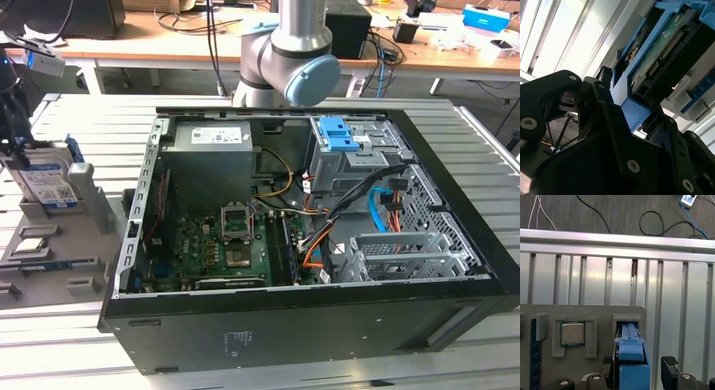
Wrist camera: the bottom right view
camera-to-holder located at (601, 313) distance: 0.269 metres
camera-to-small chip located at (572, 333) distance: 0.260 metres
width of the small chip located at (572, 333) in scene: 0.032 metres
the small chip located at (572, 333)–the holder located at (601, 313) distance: 0.051 metres
